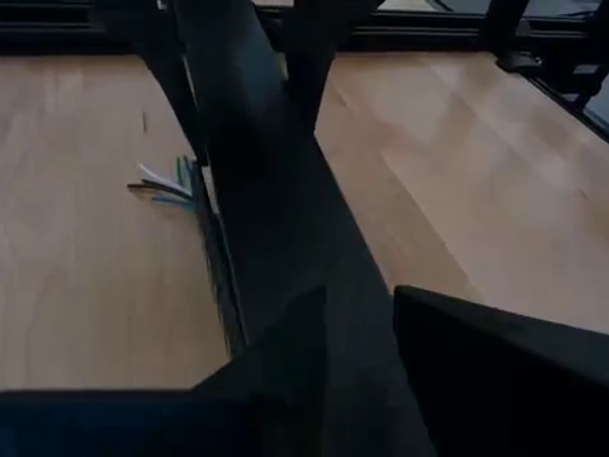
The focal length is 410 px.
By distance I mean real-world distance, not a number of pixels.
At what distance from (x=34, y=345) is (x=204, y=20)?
0.18 metres

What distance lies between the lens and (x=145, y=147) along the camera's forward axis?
0.978ft

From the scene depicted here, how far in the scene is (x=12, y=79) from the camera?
0.34 m

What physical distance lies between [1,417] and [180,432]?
0.60 inches

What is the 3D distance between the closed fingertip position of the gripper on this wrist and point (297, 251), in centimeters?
3.8

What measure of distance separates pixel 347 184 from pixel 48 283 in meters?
0.19

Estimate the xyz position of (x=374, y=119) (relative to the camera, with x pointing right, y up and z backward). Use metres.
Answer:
(0.063, 0.096, -0.361)

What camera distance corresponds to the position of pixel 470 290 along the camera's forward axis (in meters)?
0.24

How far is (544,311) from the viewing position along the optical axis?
23.4 centimetres

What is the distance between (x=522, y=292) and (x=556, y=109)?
28.1cm

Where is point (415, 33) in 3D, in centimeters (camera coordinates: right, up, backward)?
(12.9, 22.5, -46.8)

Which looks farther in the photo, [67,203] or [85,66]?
[85,66]

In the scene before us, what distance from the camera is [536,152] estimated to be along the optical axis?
0.36m

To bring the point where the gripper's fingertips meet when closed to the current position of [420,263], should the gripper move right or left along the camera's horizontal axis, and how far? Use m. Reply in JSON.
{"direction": "right", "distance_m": 0.055}

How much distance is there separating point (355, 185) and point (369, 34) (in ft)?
0.79

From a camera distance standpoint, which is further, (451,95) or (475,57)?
(475,57)

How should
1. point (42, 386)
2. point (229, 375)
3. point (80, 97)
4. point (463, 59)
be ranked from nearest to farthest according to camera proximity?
point (229, 375)
point (42, 386)
point (80, 97)
point (463, 59)

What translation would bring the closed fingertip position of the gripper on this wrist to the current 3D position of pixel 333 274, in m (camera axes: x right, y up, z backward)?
(-0.007, 0.005, -0.024)

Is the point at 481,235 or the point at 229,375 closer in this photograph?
the point at 229,375

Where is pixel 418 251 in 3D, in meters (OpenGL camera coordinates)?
(0.072, -0.015, -0.257)

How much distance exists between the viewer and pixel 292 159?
0.569ft

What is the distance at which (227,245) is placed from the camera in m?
0.14

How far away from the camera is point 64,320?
20.1 cm

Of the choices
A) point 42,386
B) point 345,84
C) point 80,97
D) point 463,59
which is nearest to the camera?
point 42,386

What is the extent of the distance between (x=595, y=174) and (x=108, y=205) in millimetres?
387

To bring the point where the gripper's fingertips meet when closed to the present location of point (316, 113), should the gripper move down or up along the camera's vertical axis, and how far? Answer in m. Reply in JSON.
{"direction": "up", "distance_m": 0.080}

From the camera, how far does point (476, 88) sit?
17.01 inches
